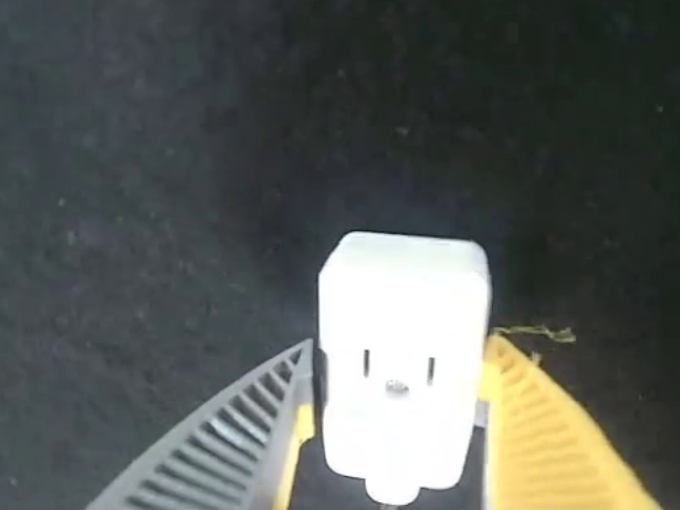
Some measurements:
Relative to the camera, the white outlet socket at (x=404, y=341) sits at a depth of 11.0 cm.
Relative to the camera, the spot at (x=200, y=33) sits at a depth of 11.2 cm.
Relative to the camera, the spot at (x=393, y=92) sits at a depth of 11.4 cm.
